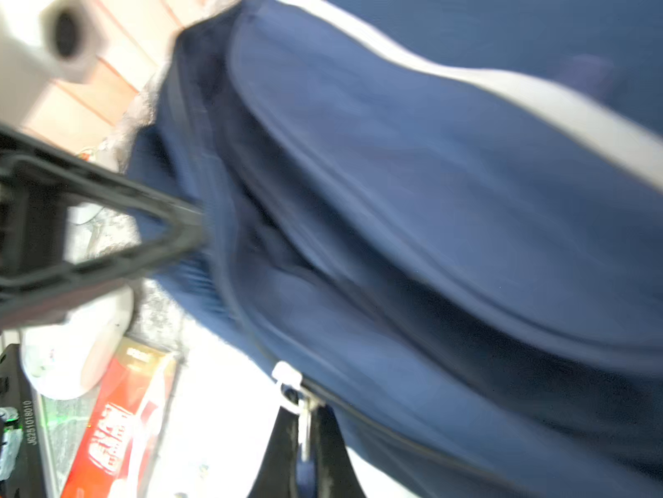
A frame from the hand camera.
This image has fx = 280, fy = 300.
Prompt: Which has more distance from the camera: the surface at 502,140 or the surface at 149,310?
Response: surface at 149,310

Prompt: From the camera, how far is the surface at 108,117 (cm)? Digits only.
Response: 39.7

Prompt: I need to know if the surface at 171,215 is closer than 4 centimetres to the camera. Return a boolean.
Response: false

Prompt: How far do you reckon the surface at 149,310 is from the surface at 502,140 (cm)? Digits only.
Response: 26.1

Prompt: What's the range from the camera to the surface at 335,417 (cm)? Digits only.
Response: 7.8

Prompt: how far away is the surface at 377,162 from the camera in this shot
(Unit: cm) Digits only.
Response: 8.4

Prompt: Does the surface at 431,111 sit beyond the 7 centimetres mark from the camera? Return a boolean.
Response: true

